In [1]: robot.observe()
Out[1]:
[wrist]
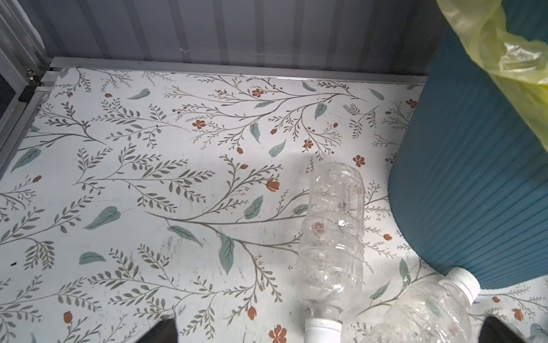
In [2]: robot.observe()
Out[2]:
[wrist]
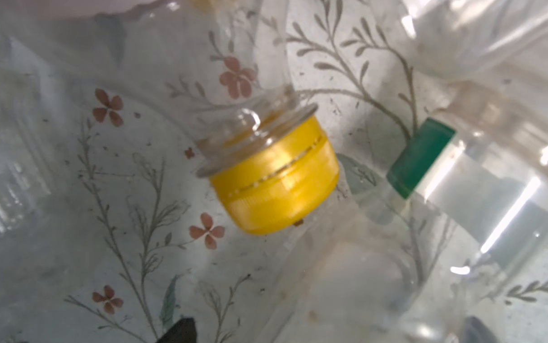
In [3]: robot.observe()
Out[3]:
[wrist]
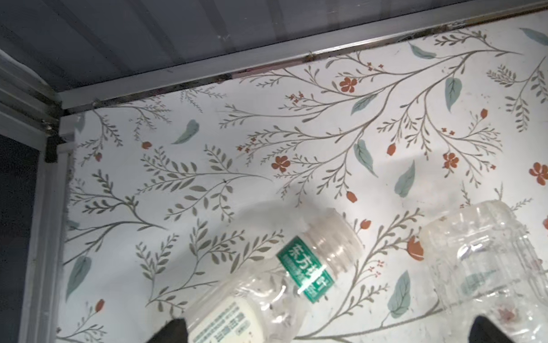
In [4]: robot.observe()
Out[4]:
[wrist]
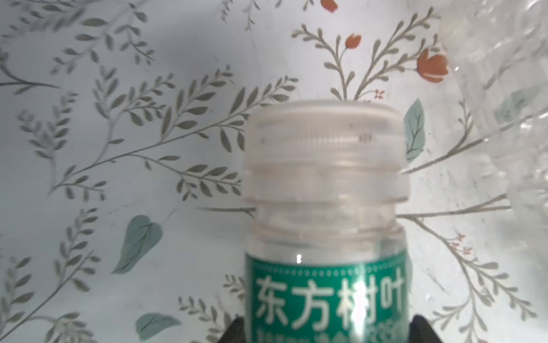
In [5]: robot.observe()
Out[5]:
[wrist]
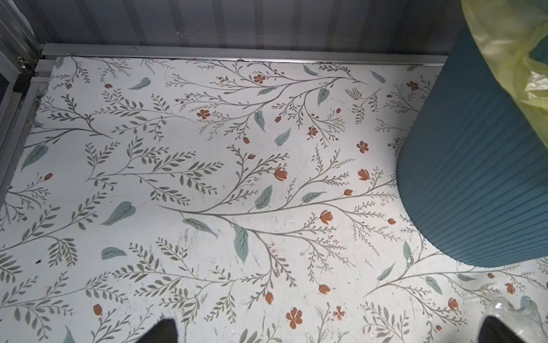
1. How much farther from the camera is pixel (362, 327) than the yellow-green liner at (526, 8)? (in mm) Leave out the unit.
184
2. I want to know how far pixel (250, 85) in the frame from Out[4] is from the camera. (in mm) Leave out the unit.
163
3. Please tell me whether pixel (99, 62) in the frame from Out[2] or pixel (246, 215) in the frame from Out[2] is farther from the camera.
pixel (99, 62) in the frame from Out[2]
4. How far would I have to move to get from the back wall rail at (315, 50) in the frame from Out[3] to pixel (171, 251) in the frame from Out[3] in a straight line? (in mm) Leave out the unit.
220
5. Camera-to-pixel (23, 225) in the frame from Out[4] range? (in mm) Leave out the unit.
187
